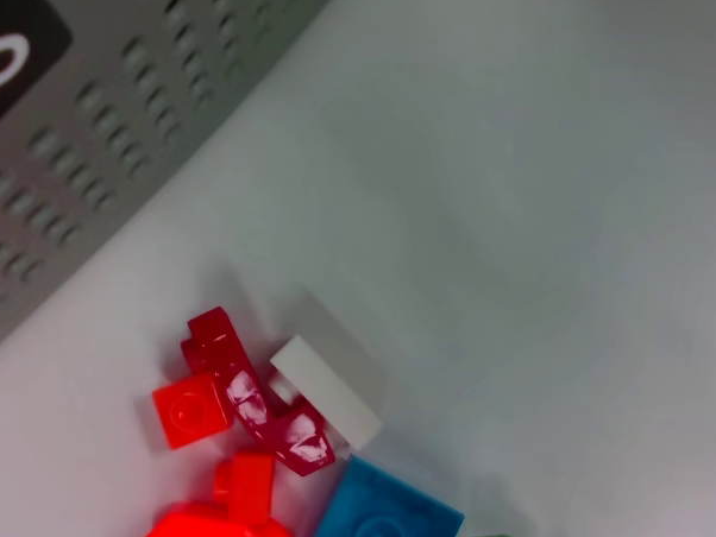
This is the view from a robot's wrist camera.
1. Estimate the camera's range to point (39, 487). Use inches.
Approximately 7.2 in.
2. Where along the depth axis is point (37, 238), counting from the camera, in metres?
0.141 m.
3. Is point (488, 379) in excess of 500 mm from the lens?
No.
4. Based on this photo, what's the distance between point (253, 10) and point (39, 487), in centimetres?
They're about 12.8 cm apart.
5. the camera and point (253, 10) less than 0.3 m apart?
Yes.
